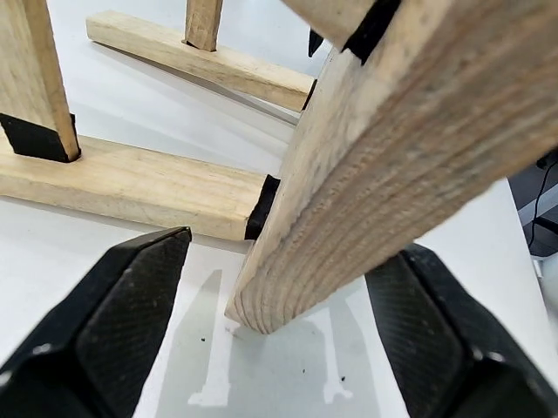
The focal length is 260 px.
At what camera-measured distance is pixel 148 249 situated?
0.253 feet

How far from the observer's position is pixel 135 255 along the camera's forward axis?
0.236 feet

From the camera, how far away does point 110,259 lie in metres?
0.070

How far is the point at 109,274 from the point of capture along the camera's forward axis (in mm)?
67

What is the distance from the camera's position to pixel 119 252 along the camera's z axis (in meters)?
0.073

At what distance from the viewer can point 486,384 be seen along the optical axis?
0.306 feet

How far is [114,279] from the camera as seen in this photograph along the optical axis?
66 millimetres
